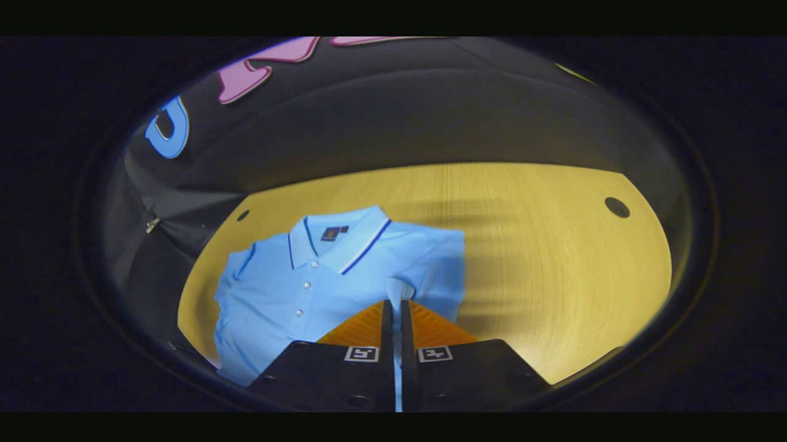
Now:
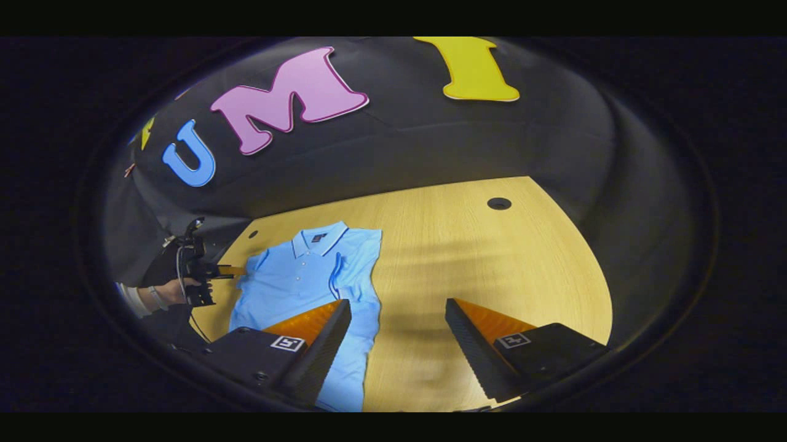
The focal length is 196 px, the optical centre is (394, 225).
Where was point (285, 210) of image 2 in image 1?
[287, 183]
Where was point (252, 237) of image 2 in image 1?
[241, 219]
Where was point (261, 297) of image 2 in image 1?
[247, 326]
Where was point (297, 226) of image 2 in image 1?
[302, 209]
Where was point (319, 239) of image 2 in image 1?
[335, 237]
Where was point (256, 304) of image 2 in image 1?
[242, 335]
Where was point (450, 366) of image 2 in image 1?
out of view
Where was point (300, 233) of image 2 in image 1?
[302, 222]
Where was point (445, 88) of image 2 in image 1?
out of view
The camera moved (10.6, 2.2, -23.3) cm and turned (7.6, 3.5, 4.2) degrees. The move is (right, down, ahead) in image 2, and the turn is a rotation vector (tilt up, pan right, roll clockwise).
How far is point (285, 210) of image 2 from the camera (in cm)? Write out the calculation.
Match in image 1: (287, 183)
Lens distortion: too large to triangulate
Estimated depth ≈ 71.0 cm
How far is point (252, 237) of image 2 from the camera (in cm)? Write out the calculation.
Match in image 1: (241, 219)
Lens distortion: too large to triangulate
Estimated depth ≈ 68.7 cm
